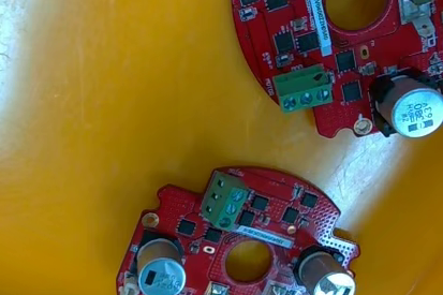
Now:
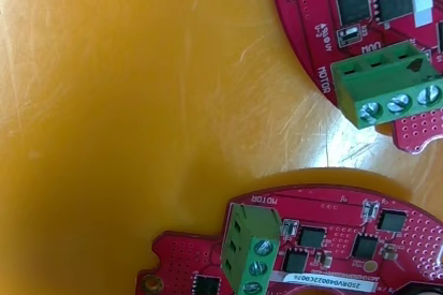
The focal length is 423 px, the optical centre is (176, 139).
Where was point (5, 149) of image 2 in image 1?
[71, 122]
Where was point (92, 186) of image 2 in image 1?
[123, 150]
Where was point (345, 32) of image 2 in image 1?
[281, 58]
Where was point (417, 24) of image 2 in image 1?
[323, 54]
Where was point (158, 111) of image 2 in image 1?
[166, 102]
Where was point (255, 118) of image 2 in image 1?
[228, 110]
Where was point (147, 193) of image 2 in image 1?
[157, 157]
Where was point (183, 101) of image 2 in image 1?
[183, 97]
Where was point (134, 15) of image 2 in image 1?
[155, 43]
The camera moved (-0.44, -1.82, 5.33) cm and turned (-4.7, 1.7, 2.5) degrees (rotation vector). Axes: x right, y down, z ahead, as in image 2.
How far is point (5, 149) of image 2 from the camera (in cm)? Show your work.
Match in image 1: (71, 122)
Lens distortion: small
Without the rotation = (71, 122) rotated by (4.7, -1.7, -2.5) degrees = (55, 92)
Shift in y = 92 − 149 = -57 px
Pixels from centre = 92 − 139 = -47 px
Depth = (focal length × move down − pixels from centre × move ahead) / shift = (423 × (-1.82) − (-47) × 5.33) / (-57) = (-769.86 − (-250.51)) / (-57) = -519.35 / (-57) = 9.1 cm
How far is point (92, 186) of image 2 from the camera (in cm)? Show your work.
Match in image 1: (123, 150)
Lens distortion: small
Without the rotation = (123, 150) rotated by (4.7, -1.7, -2.5) degrees = (110, 118)
Shift in y = 118 − 186 = -68 px
Pixels from centre = 118 − 139 = -21 px
Depth = (focal length × move down − pixels from centre × move ahead) / shift = (423 × (-1.82) − (-21) × 5.33) / (-68) = (-769.86 − (-111.93)) / (-68) = -657.93 / (-68) = 9.7 cm
